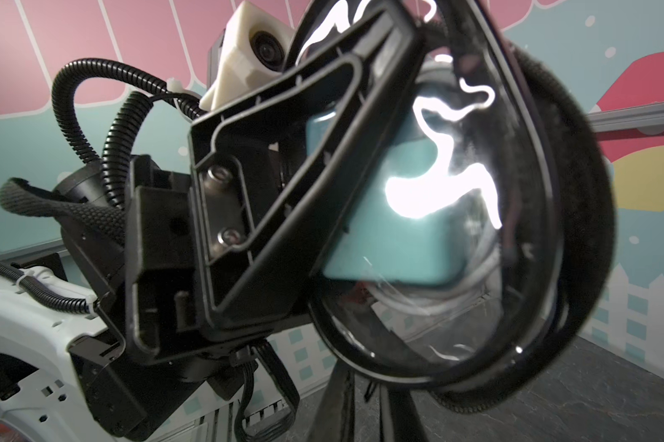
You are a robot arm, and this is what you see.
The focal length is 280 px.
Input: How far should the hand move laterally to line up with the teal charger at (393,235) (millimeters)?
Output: Right 7 mm.
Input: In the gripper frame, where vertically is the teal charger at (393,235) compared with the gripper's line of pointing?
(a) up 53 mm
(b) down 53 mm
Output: (a)
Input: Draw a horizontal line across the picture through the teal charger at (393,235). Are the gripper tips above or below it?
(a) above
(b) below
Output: (b)
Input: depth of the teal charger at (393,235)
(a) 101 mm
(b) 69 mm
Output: (b)
